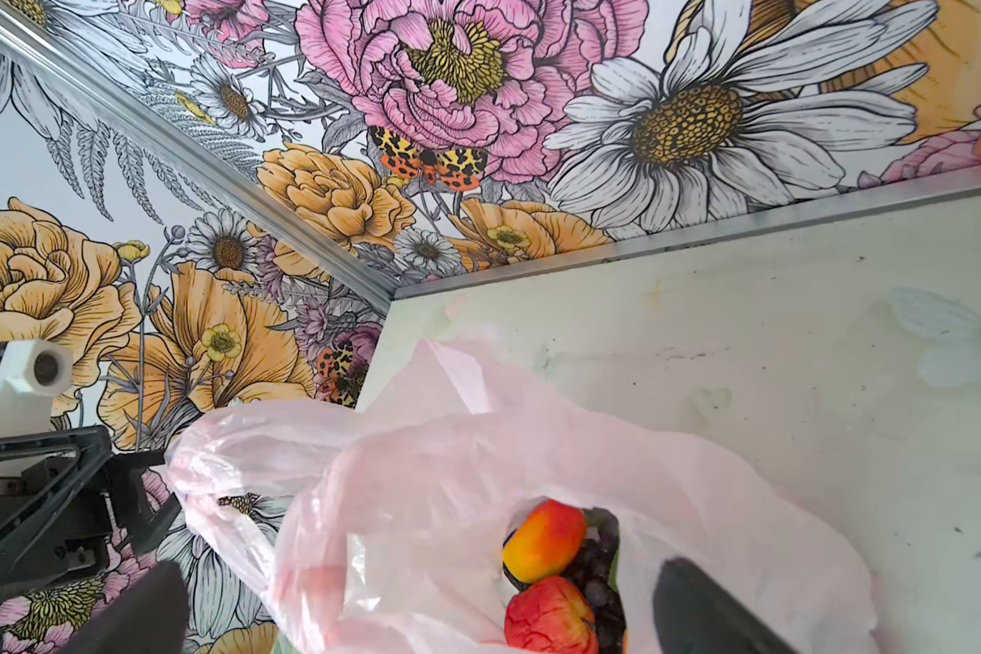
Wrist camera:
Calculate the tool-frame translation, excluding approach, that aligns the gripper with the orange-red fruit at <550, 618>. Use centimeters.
Right 9.8 cm, down 25.5 cm.

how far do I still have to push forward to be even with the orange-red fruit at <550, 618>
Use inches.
6.1 in.

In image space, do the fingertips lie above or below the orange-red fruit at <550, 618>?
Above.

